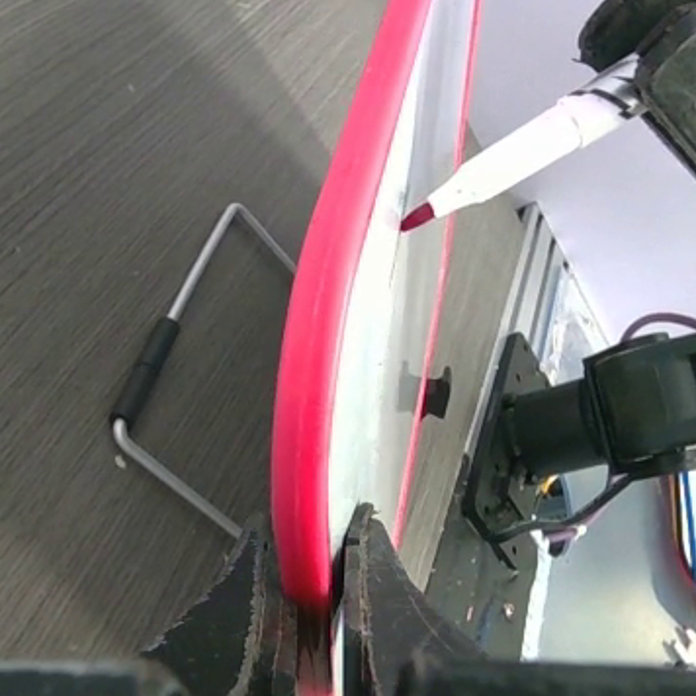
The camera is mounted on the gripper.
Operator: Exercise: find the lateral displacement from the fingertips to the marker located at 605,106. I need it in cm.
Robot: Right: 5.3 cm
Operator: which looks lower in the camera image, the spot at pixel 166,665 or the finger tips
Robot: The spot at pixel 166,665
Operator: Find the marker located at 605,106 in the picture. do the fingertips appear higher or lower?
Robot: Lower
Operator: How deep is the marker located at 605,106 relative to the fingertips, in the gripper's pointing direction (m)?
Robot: 0.050 m
